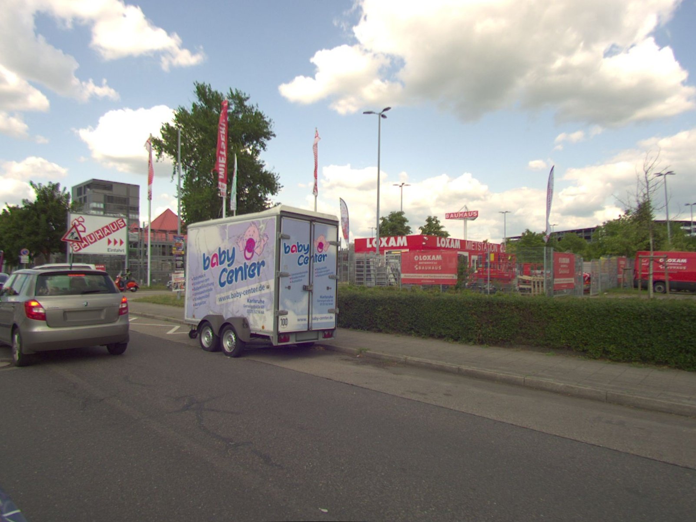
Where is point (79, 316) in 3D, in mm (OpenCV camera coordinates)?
(-3830, 765, 5957)

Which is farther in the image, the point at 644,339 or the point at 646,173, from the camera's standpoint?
the point at 646,173

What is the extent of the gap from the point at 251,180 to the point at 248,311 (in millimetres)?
43500

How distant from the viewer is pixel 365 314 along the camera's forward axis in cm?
1091

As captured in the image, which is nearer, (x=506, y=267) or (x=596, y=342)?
(x=596, y=342)

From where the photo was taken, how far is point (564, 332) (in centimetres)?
802

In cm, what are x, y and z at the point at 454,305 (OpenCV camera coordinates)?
(223, 92, 931)

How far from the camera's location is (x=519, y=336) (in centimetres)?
863

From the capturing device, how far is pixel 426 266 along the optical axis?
77.2 feet

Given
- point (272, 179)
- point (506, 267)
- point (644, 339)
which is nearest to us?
point (644, 339)

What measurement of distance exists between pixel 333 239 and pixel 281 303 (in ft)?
5.69

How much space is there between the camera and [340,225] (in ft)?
28.1

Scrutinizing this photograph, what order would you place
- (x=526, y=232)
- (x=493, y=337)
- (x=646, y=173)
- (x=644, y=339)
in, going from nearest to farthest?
(x=644, y=339)
(x=493, y=337)
(x=646, y=173)
(x=526, y=232)

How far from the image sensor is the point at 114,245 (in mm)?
32424

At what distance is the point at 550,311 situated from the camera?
818 centimetres

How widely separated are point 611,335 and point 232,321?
655 cm

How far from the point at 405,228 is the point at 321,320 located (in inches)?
1308

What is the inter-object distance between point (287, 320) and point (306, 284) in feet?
2.45

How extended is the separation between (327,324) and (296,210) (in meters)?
2.15

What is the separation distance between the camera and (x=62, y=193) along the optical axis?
4168 centimetres

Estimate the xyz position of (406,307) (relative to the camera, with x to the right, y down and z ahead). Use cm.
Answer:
(133, 104, 1010)

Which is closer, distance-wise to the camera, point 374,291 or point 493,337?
point 493,337

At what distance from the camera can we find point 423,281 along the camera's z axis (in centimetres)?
2367
